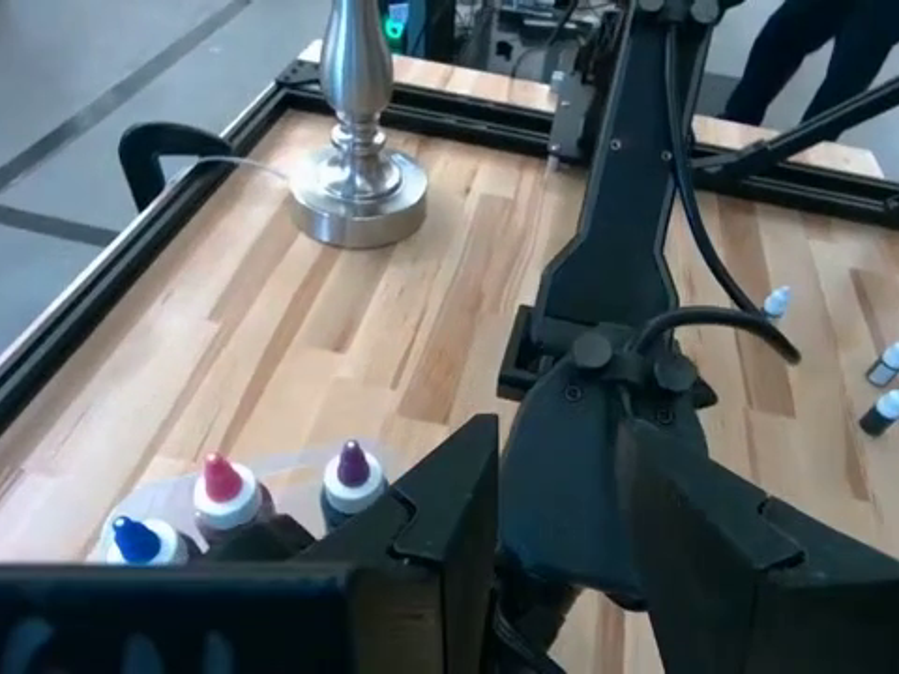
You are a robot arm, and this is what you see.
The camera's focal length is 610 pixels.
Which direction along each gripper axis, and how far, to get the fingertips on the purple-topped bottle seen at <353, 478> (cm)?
8.7 to the left, 10.4 down and 15.4 forward
